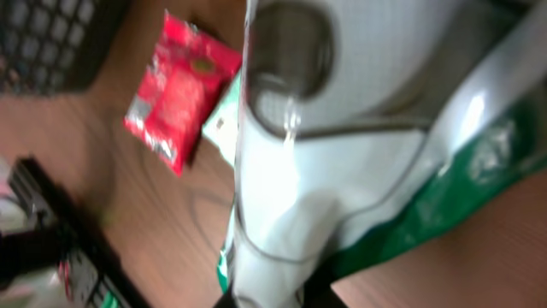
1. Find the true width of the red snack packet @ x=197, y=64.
3.7 inches
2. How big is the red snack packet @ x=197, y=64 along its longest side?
5.8 inches
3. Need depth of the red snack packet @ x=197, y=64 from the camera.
12.7 inches
